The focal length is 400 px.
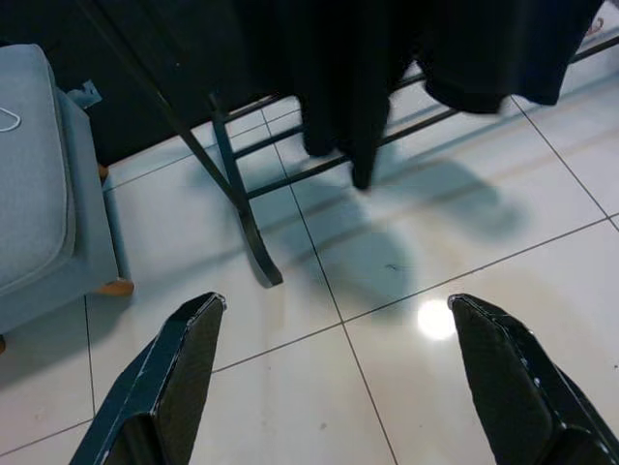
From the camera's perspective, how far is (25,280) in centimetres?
59.7

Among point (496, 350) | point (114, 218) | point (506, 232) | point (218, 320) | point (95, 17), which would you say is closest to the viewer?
point (496, 350)

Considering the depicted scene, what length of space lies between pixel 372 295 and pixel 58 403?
0.73m

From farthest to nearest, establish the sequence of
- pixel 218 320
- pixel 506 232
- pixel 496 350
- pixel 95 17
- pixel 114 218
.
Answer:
pixel 114 218 > pixel 506 232 > pixel 95 17 > pixel 218 320 > pixel 496 350

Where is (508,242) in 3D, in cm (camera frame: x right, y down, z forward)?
(40.5, 2.3, 80.1)

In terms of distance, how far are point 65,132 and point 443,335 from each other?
860 millimetres

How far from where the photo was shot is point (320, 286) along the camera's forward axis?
85.0 centimetres

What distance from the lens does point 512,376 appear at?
82 mm

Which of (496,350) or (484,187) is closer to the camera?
(496,350)

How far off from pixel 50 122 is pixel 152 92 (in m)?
0.38

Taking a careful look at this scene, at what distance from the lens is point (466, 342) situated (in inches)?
4.22

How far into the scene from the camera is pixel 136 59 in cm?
45.2

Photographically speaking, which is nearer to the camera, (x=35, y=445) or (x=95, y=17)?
(x=95, y=17)

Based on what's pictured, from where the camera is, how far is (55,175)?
0.67m

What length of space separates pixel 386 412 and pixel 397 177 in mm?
495

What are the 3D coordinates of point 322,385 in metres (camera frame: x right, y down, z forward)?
(0.023, 0.302, 0.772)

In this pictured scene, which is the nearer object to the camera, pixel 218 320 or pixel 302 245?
pixel 218 320

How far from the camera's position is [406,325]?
783 millimetres

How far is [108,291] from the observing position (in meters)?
0.87

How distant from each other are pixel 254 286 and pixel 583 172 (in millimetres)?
746

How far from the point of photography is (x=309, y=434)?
2.420ft

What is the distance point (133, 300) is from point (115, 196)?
0.32 meters

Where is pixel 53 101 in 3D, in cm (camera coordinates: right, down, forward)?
(-50.3, -25.5, 76.5)
